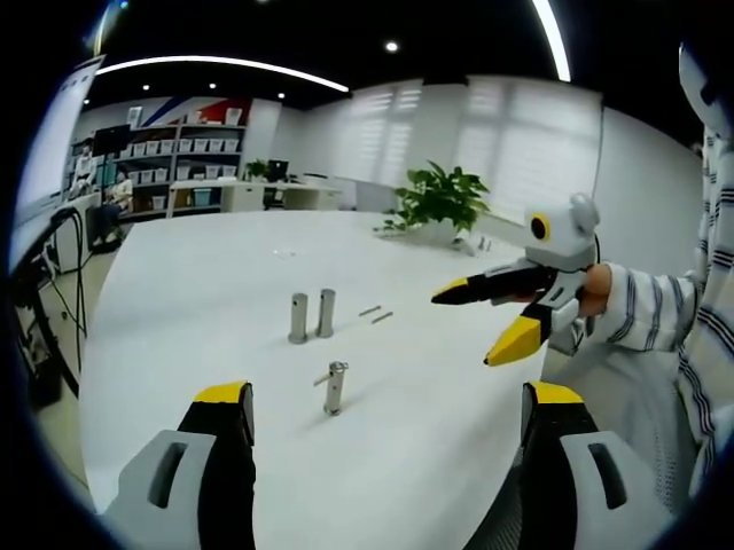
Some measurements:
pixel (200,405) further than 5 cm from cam Yes
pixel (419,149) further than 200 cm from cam Yes
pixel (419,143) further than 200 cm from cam Yes
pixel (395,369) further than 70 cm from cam No
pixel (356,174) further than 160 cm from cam Yes
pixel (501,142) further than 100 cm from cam Yes
